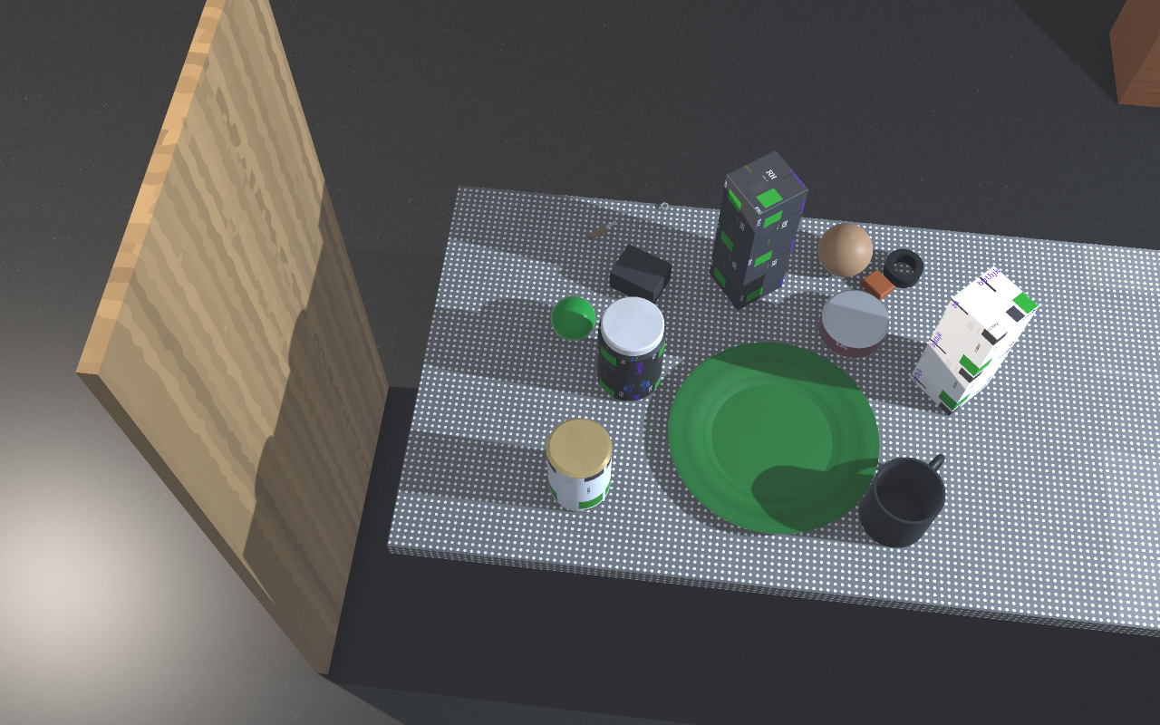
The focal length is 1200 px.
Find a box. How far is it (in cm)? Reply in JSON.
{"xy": [757, 228], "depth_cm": 139.0}
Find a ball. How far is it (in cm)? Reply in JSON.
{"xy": [573, 318], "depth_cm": 148.6}
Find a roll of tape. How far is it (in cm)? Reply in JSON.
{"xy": [907, 259], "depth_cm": 157.9}
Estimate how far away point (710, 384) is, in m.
1.489
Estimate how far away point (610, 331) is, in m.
1.388
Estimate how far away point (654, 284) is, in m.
1.530
